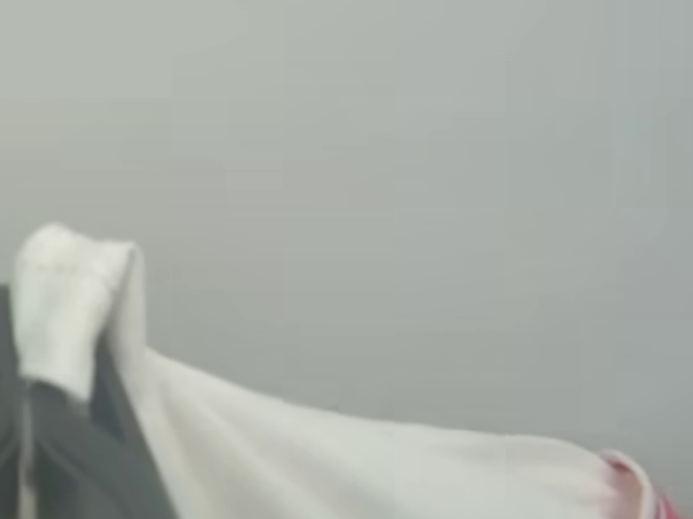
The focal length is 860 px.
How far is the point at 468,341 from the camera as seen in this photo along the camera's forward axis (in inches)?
26.83

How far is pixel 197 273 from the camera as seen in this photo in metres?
0.582

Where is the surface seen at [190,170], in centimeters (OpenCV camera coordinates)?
(-9.7, -5.8, 54.4)

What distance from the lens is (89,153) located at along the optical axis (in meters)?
0.516

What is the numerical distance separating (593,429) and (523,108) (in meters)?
0.291

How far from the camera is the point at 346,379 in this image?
66.4 centimetres

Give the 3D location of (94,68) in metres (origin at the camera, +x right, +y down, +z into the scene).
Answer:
(-0.146, -0.116, 0.493)

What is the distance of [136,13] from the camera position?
1.598 ft

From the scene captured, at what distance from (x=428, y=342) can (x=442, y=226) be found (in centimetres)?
9.4

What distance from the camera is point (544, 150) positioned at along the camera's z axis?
2.042ft

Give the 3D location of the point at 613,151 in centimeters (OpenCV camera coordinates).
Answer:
(16.7, -7.2, 64.2)

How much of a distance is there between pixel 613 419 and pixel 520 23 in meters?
0.344

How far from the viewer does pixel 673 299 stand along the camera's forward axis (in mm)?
720

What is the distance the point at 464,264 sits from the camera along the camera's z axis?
646mm

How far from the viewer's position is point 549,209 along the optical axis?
64.7 centimetres
